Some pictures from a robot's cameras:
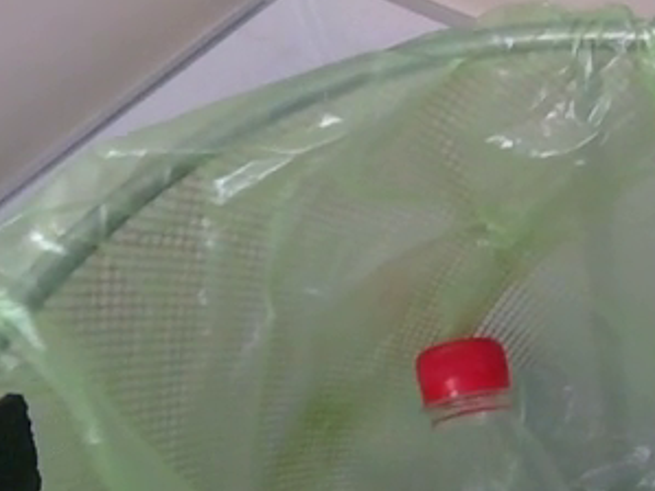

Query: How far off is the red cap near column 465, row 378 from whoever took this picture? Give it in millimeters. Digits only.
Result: 293
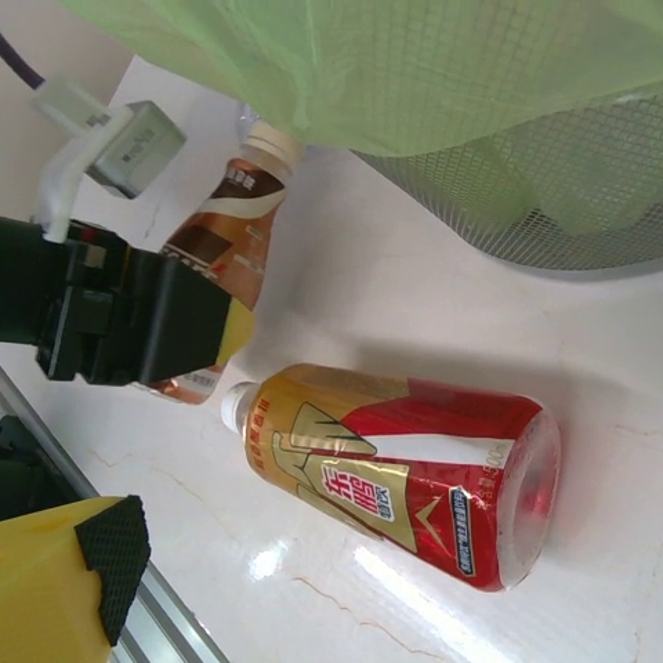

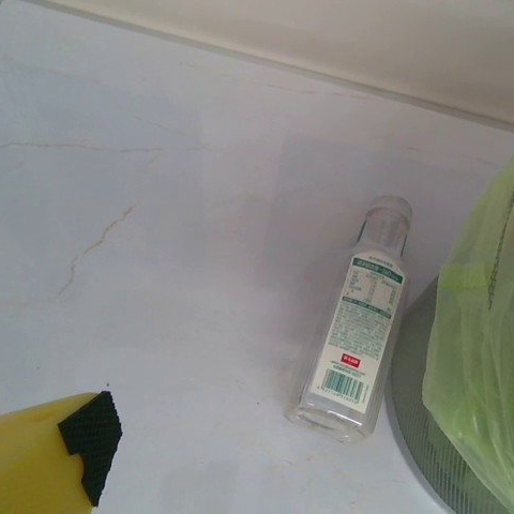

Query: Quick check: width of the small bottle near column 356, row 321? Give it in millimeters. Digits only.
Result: 50
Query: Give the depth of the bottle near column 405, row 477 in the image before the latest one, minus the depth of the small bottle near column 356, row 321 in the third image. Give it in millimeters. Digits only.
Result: -85
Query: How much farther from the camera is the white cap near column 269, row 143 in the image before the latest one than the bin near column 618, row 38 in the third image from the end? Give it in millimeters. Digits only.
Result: 93
